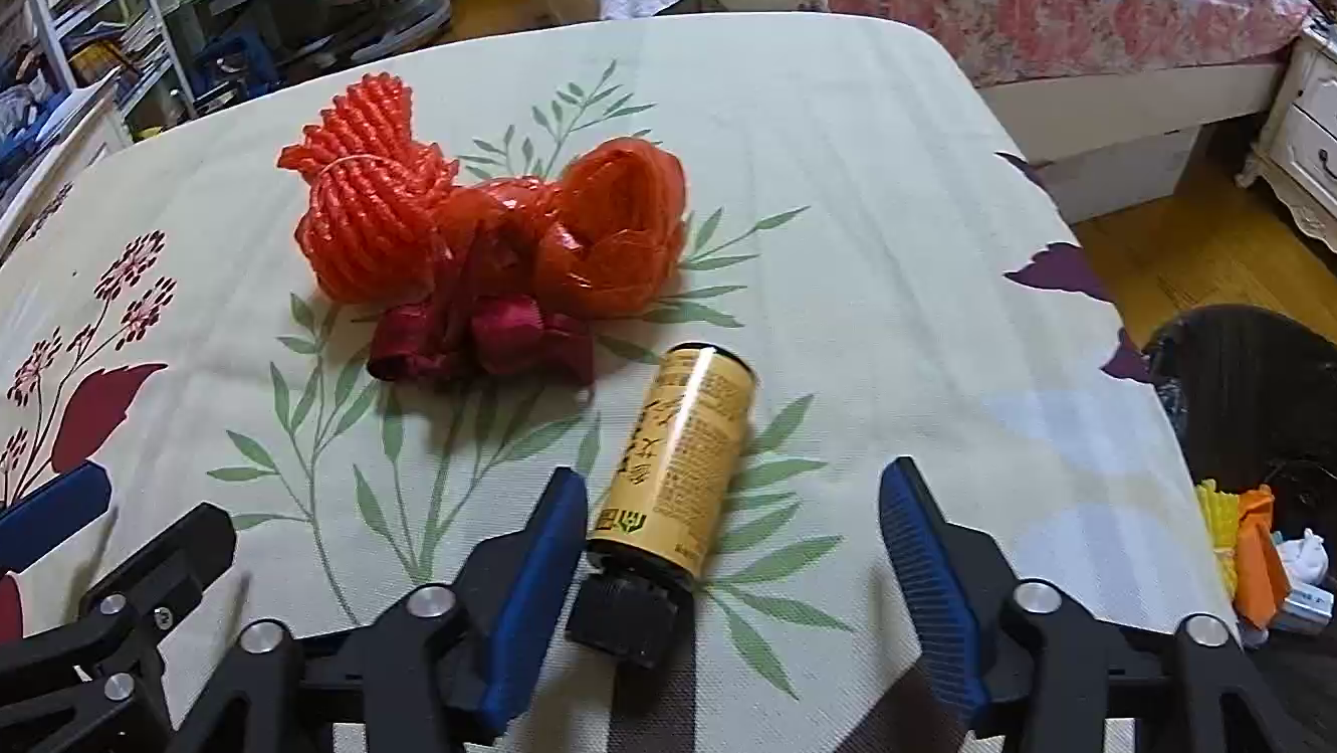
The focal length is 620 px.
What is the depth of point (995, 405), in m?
0.156
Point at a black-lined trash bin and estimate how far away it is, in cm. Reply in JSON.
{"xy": [1245, 414], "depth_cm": 28.2}
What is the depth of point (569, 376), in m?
0.160
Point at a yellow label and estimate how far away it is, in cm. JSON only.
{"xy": [664, 501], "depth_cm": 11.9}
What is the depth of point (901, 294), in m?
0.182
